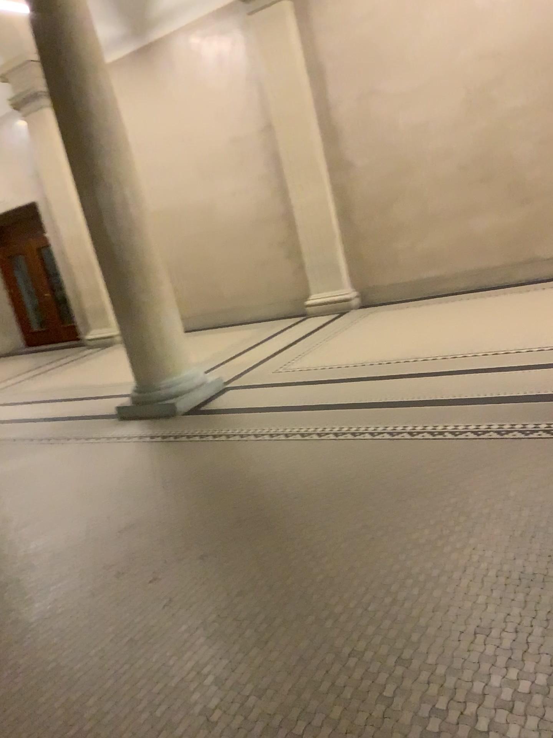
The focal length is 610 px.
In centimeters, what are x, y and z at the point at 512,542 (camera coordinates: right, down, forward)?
(91, 69, 235)

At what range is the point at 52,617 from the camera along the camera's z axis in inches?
102

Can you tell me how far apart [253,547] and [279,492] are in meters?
0.53

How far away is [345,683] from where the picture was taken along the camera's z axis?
1.85 metres

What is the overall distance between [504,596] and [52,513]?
2686 millimetres

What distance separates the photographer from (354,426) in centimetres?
397

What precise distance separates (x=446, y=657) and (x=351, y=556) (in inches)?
27.2

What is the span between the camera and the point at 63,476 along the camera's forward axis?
433 centimetres

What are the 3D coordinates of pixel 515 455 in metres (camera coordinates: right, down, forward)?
(1.19, 0.47, 3.03)

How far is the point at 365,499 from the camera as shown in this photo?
298cm

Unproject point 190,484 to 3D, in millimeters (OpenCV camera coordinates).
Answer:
(-504, 731, 3639)

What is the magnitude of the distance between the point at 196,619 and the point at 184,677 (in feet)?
1.00

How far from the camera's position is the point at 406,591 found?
2215mm

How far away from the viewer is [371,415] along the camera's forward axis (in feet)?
13.5

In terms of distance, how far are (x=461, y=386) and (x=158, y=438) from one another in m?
2.24

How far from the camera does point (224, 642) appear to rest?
216 centimetres

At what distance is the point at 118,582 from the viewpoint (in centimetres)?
273

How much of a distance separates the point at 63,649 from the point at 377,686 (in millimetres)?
1240
